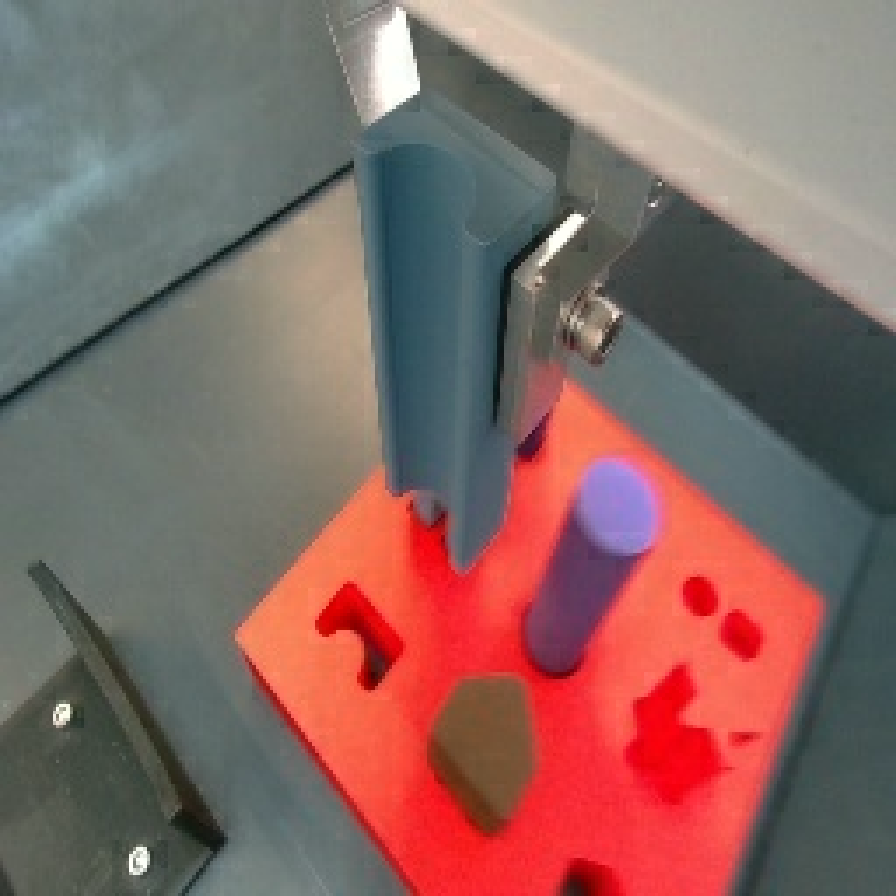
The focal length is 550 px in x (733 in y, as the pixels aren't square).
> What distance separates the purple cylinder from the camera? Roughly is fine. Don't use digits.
Twenty centimetres.
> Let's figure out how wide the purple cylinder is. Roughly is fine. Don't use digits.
Three centimetres.
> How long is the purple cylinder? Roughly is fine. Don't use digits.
Ten centimetres.
